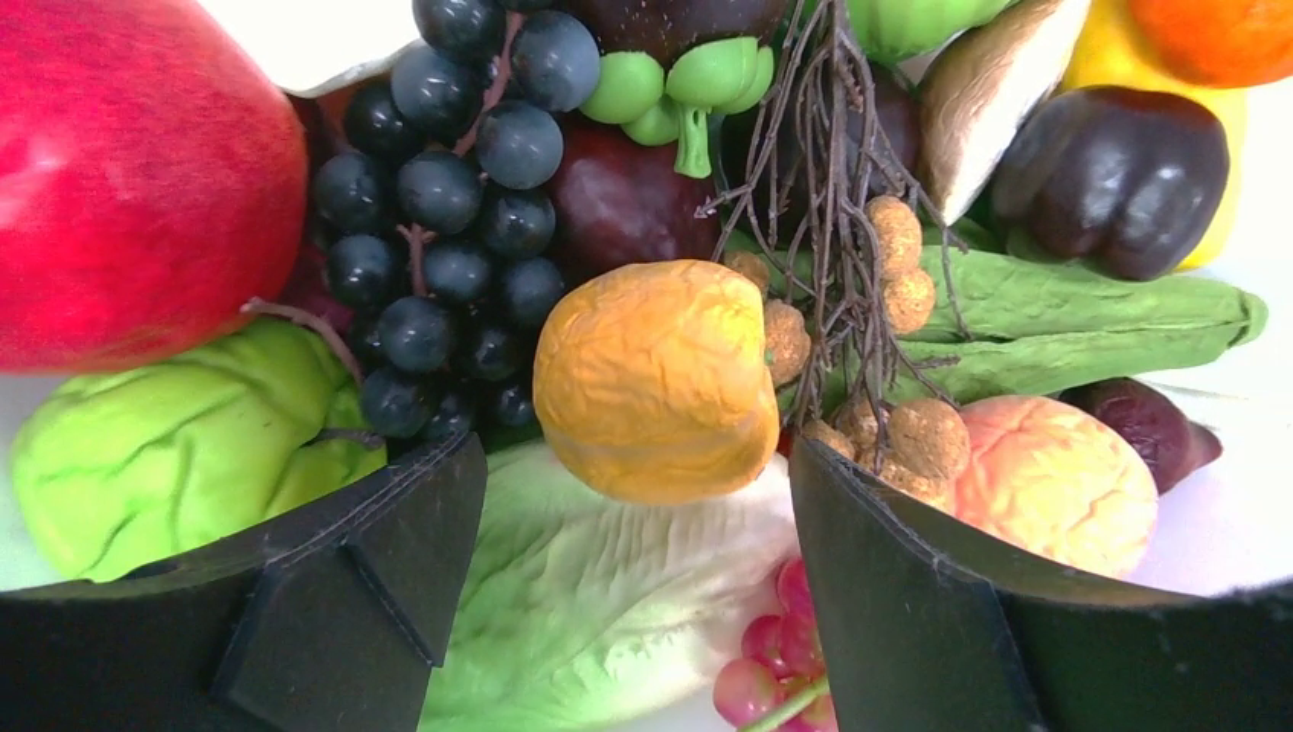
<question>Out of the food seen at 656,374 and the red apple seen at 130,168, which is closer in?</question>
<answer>The red apple.</answer>
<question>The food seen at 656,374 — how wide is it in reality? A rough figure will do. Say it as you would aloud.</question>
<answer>Five centimetres.</answer>
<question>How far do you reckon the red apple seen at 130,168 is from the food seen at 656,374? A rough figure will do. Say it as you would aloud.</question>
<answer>Nine centimetres.</answer>
